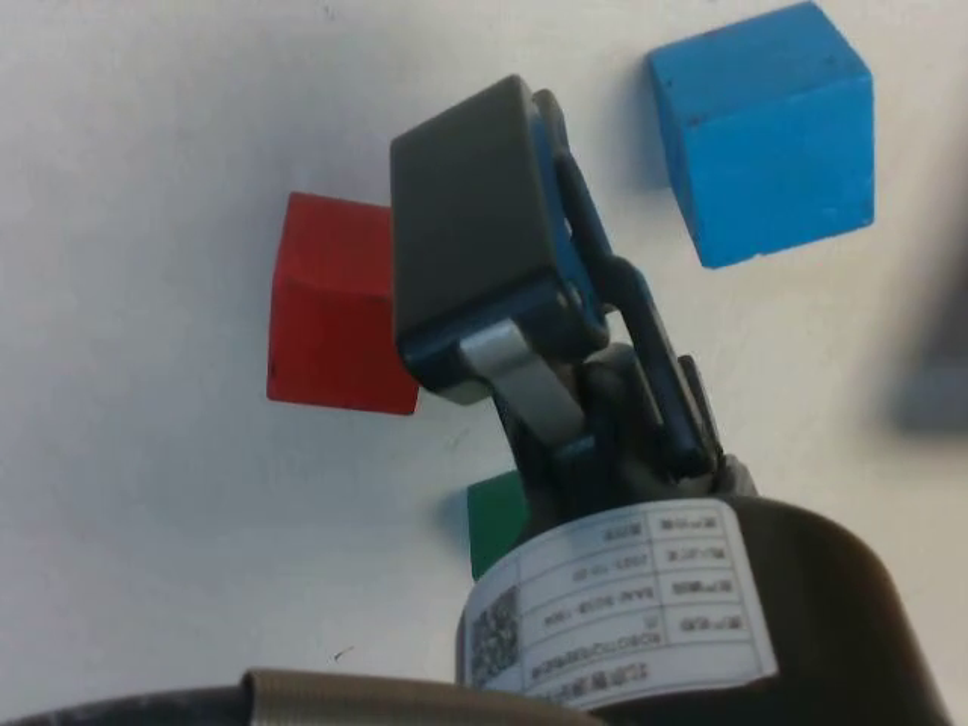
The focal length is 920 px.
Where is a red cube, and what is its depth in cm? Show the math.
Location: (336, 321)
Endpoints: (339, 408), (353, 201)
Size in the image = sqrt((353 - 339)**2 + (408 - 201)**2) = 207 px
Physical size ~ 6.9 cm
Distance = focal length * physical size / size in the image = 920 * 6.9 / 207 = 30.7 cm
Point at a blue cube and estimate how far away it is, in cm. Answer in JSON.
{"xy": [764, 132], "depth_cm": 24.5}
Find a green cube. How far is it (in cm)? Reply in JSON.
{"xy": [495, 519], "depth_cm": 39.1}
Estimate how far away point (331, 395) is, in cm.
30.1
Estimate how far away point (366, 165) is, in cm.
30.2
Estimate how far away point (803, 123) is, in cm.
24.4
